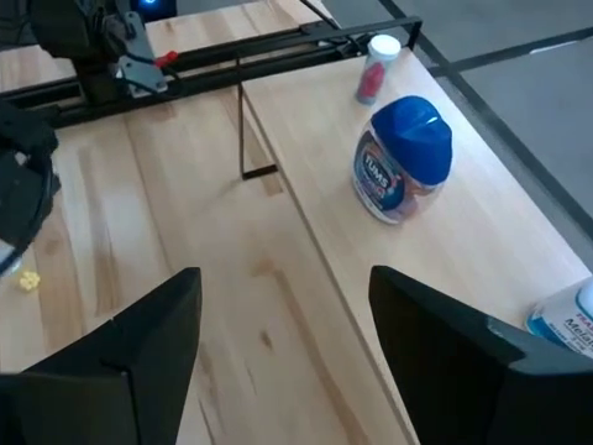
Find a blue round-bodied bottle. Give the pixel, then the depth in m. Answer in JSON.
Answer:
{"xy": [399, 157], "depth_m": 0.279}

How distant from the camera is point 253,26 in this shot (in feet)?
2.207

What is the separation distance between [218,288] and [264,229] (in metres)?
0.093

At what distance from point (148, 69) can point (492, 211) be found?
1.558 ft

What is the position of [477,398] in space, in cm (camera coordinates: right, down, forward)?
(2.9, 2.9, 6.9)

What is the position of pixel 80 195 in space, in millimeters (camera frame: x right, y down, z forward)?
(-268, -33, 477)

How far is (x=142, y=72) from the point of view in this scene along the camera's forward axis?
552 mm

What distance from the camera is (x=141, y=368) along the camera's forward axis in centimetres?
6.0

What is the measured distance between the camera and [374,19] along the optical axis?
2.134 m

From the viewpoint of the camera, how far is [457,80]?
195.1 cm

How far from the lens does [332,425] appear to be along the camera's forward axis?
0.390 metres

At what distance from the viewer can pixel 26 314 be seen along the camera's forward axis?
0.399 meters

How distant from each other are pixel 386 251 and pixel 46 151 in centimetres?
28.8

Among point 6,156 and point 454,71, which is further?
point 454,71

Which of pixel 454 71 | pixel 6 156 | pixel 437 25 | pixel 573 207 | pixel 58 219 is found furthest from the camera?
pixel 437 25

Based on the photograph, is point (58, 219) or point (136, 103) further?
point (136, 103)

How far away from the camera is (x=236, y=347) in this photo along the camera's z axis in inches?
16.29

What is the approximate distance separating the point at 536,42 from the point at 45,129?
2.474 meters
